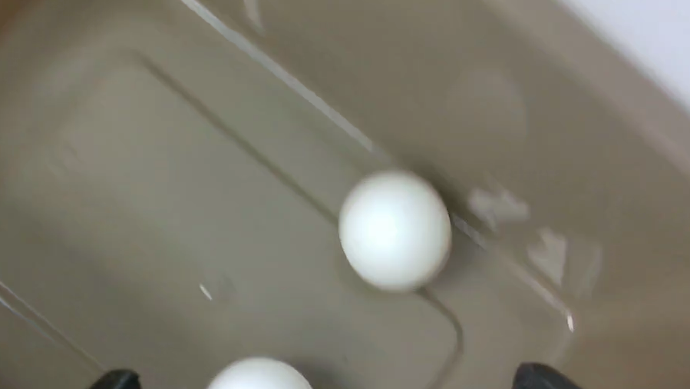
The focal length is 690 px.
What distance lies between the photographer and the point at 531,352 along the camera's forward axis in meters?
0.280

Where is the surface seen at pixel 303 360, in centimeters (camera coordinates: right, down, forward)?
(-1.6, 6.4, 26.3)

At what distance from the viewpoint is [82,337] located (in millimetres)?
250

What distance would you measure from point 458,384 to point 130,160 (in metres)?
0.155

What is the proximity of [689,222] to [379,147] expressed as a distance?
117mm

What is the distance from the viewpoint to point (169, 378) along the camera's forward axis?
0.253 m

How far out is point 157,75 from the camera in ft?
0.911

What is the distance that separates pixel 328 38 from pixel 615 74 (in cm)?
10.5

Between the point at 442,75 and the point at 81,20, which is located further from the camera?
the point at 81,20

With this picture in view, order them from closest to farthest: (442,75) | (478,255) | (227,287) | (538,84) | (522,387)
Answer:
(522,387)
(538,84)
(442,75)
(227,287)
(478,255)

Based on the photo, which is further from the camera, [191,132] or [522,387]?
[191,132]

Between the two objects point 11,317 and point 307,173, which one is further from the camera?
point 307,173

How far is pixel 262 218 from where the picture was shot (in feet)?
0.895

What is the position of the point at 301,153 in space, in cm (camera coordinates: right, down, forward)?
(-1.8, -1.7, 28.1)

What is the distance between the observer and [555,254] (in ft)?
0.911

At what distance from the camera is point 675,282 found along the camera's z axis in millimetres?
244

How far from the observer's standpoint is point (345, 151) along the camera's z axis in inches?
11.23

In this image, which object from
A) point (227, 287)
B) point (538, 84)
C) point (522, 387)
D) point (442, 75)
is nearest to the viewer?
point (522, 387)

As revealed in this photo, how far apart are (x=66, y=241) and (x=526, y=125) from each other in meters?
0.170

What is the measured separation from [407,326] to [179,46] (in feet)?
0.474

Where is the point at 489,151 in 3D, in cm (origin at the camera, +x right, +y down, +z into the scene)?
(5.2, -1.5, 25.7)

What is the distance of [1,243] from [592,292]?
0.228 metres

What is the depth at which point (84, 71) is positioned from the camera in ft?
0.894
